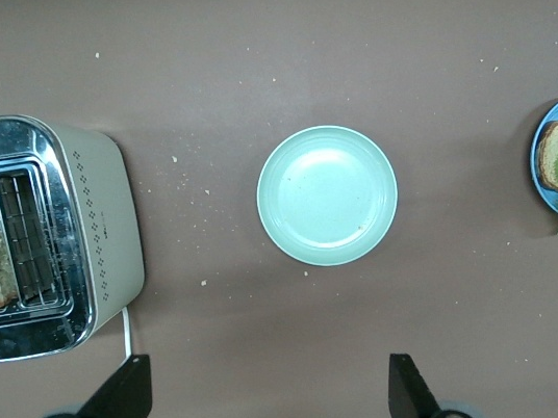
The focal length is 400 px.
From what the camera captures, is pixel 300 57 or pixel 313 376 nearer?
pixel 300 57

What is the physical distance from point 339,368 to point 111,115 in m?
0.503

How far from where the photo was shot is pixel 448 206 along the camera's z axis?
0.592m

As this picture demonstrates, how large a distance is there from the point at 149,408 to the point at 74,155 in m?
0.353

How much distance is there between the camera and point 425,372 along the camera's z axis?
61.3 cm

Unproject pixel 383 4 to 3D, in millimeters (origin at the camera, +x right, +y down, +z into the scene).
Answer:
(150, -292, 567)

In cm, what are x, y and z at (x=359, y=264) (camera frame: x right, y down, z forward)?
(12.1, 8.4, 60.0)

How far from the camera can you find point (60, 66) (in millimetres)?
576

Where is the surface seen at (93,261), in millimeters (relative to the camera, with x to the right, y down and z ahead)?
(-195, 56, 432)

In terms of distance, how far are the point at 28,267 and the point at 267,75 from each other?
0.382 meters

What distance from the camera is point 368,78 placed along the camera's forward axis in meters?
0.576

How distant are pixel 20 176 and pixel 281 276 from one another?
0.350 meters

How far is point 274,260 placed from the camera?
60.0 cm

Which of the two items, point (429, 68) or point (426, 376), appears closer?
point (429, 68)

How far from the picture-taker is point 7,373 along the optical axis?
24.15 inches

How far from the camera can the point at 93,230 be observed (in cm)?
44.2

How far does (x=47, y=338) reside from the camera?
421 mm

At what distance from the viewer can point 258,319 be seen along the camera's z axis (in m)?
0.607

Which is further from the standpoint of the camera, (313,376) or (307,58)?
(313,376)

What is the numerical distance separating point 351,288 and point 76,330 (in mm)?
365

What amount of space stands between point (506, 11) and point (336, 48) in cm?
25.4
